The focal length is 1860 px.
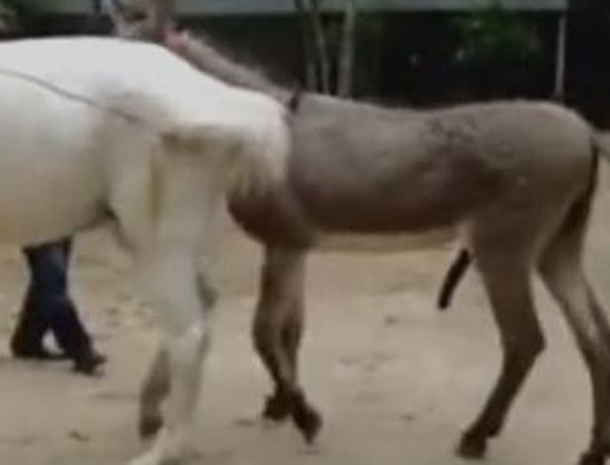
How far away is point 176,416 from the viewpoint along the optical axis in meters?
5.91

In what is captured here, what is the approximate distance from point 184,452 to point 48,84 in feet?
4.22

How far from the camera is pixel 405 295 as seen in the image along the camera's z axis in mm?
9987

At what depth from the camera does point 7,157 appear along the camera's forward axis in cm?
561

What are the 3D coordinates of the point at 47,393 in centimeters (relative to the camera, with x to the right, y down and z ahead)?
(-101, 63, 727)

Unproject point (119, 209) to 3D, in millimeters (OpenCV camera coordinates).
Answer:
(-568, -71, 5694)

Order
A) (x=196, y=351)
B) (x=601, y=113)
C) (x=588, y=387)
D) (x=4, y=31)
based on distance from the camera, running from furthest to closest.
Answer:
(x=601, y=113) > (x=4, y=31) > (x=588, y=387) > (x=196, y=351)

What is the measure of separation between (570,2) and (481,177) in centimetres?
2103

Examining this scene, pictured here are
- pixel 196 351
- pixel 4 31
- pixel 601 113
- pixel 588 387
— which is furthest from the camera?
pixel 601 113

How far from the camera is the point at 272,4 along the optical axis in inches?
1115

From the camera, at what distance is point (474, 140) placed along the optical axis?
6.24 m

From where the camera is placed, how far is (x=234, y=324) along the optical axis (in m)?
8.91

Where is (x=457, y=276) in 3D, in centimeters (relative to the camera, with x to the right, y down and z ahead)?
(59, 17, 724)

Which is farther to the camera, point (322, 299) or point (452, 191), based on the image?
point (322, 299)

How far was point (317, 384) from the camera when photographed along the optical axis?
24.7 ft

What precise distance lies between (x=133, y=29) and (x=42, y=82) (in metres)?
1.49

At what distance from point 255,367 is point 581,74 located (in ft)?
66.5

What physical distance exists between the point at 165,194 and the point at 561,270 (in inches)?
59.0

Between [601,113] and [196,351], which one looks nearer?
[196,351]

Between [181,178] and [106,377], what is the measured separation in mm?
2123

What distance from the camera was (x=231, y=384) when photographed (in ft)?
24.4

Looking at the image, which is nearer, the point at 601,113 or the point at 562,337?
the point at 562,337

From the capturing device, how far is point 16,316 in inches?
357
